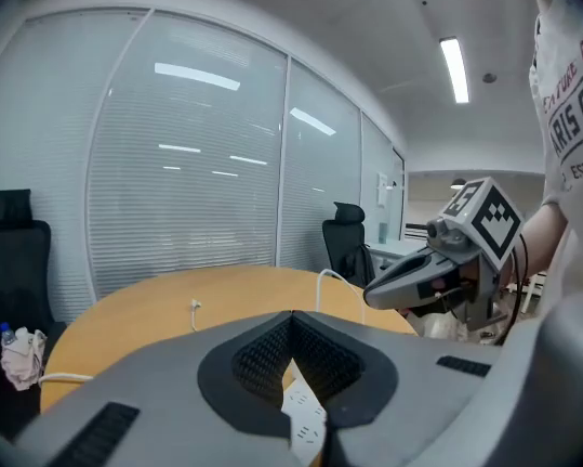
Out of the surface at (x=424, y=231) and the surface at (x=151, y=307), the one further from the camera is the surface at (x=424, y=231).
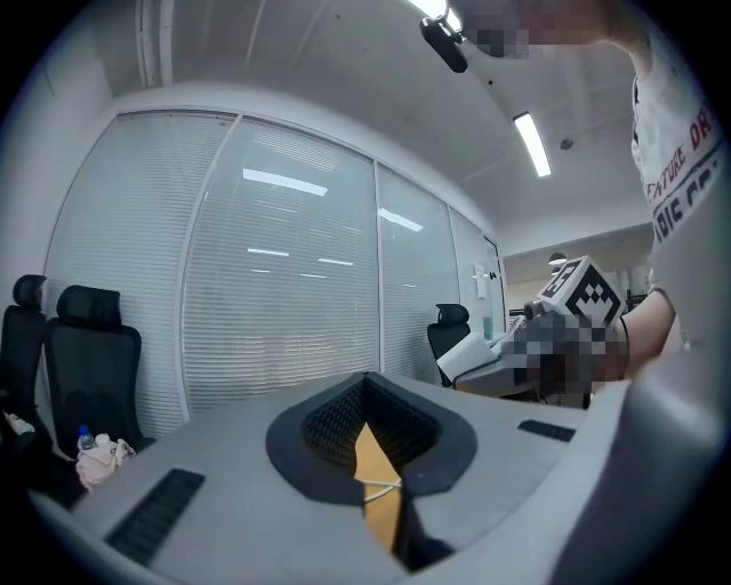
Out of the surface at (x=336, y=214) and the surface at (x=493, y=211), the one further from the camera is the surface at (x=493, y=211).
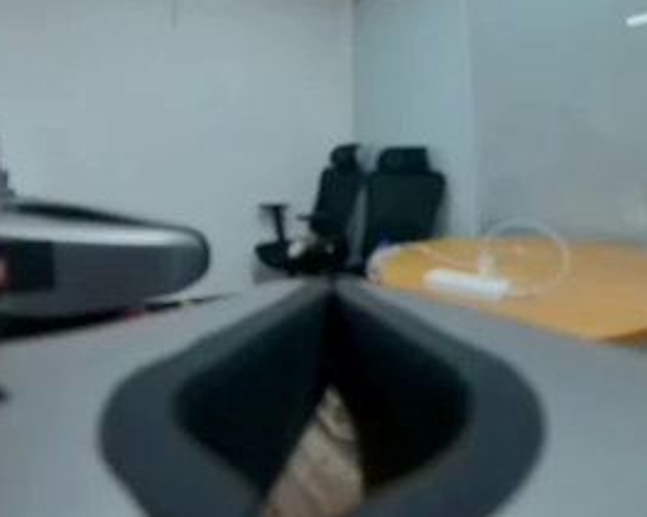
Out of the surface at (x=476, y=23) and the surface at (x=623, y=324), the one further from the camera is the surface at (x=476, y=23).
